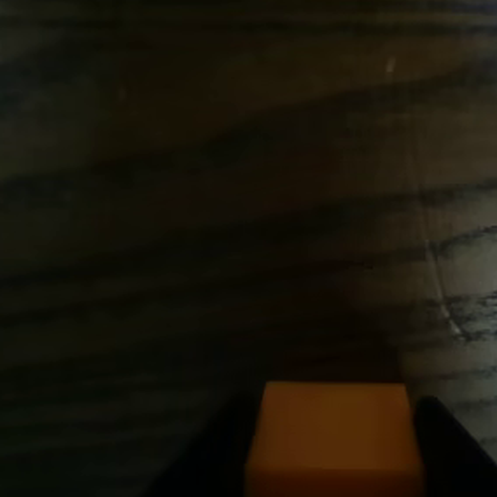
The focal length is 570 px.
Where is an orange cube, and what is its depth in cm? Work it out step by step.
Location: (333, 464)
Endpoints: (249, 457), (419, 457)
Size in pixels = 419 - 249 = 170 px
Actual size ≈ 2.4 cm
Distance = focal length · actual size / size in pixels = 570 · 2.4 / 170 = 8.0 cm
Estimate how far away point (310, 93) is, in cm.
9.5
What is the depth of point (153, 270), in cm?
10.0
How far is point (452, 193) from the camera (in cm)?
9.7
